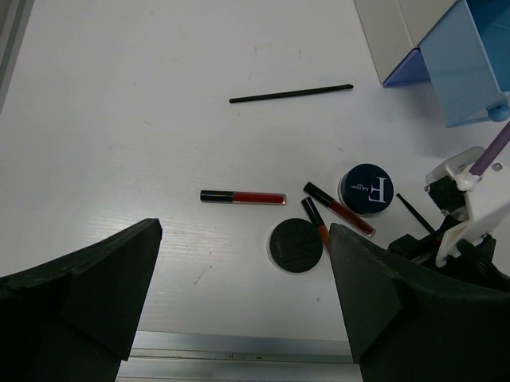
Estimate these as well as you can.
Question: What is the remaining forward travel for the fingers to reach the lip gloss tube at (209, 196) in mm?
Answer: 154

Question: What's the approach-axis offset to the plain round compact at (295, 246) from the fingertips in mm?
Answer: 98

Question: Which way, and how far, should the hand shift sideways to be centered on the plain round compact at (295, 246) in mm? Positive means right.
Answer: +51

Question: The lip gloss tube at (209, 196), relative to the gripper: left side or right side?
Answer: left

